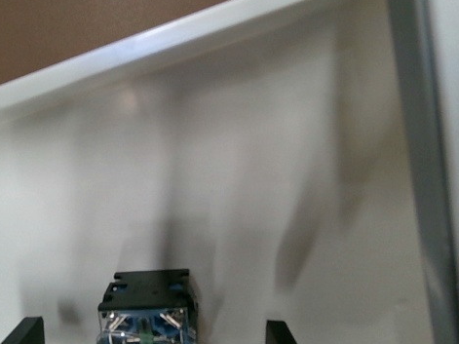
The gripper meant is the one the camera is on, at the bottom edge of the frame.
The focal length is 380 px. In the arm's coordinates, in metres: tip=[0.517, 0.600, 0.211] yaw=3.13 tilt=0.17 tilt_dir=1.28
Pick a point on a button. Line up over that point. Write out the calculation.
Button: pixel (146, 331)
Where the gripper would land: (157, 327)
Offset right in the picture ≈ -0.002 m
Offset up in the picture ≈ 0.013 m
Picture right, in the arm's axes = (cos(yaw), sin(yaw)) = (cos(3.13), sin(3.13)) = (-1.000, 0.012)
Picture up, in the arm's axes = (-sin(yaw), cos(yaw)) = (-0.012, -1.000)
Move = offset right × picture right + offset up × picture up = -0.002 × (-1.000, 0.012) + 0.013 × (-0.012, -1.000) = (0.002, -0.013) m
Goal = tip + move = (0.517, 0.600) + (0.002, -0.013) = (0.519, 0.587) m
Length of the move = √(0.002² + (-0.013)²) = 0.013 m
Lined up already (within 0.02 m)? 0.013 < 0.02, so yes
